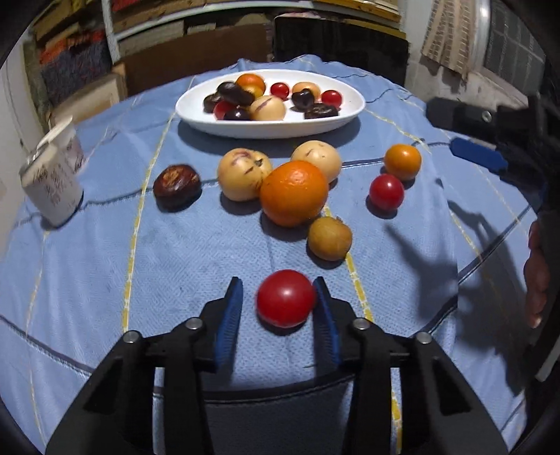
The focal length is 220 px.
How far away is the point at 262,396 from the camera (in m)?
0.090

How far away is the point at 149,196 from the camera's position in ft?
0.572

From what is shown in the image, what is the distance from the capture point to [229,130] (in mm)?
185

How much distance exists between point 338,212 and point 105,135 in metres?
0.419

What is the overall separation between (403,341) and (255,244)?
0.107 m

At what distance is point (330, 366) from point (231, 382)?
0.055 m

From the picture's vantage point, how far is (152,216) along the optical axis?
0.161m

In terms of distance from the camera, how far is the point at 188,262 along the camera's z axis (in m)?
0.137

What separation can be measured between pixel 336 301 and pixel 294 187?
68 millimetres

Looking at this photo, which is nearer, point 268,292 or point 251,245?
point 268,292

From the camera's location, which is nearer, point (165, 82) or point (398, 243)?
point (398, 243)

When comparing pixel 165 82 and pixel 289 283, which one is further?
pixel 165 82

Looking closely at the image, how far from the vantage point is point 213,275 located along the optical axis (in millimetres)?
133

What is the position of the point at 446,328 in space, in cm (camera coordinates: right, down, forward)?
(10.4, 6.0, 9.1)

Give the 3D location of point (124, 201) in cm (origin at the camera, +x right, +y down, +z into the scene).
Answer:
(-15.0, -2.9, 17.3)

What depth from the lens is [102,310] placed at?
0.368 ft

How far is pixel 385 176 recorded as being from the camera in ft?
0.498

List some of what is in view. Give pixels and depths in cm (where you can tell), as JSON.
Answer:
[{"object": "drink can", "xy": [53, 186]}, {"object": "dark brown fruit", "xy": [177, 182], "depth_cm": 15.4}, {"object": "red tomato", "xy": [386, 191], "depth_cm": 14.7}, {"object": "white oval plate", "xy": [350, 112]}, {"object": "small brown fruit", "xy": [329, 238], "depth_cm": 12.4}]
